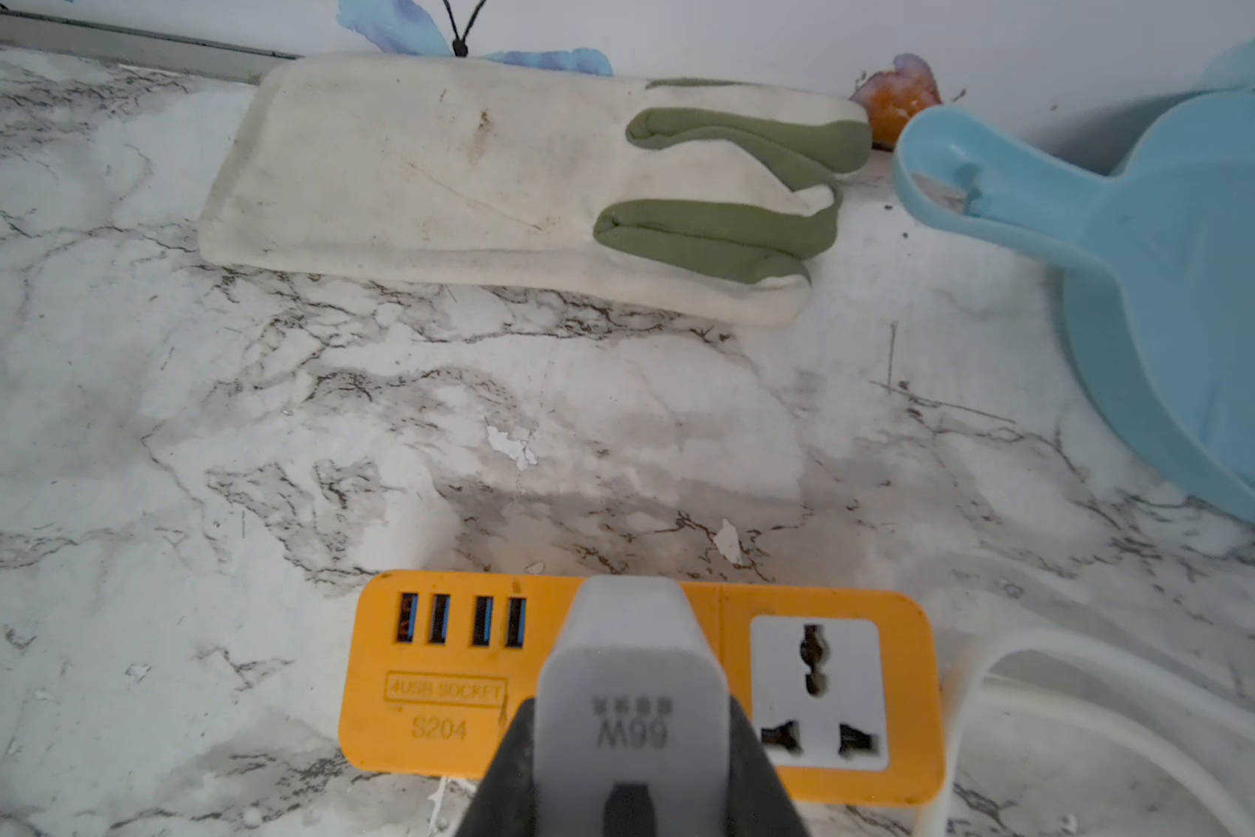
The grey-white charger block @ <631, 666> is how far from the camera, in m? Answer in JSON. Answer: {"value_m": 0.074}
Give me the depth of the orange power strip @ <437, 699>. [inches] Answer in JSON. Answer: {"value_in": 5.3}
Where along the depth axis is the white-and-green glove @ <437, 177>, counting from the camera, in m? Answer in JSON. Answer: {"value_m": 0.204}
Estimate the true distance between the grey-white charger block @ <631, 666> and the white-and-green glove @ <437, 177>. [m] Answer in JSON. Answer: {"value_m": 0.199}
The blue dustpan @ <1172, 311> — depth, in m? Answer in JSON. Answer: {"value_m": 0.177}
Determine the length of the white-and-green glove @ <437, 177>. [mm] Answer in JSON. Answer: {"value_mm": 246}
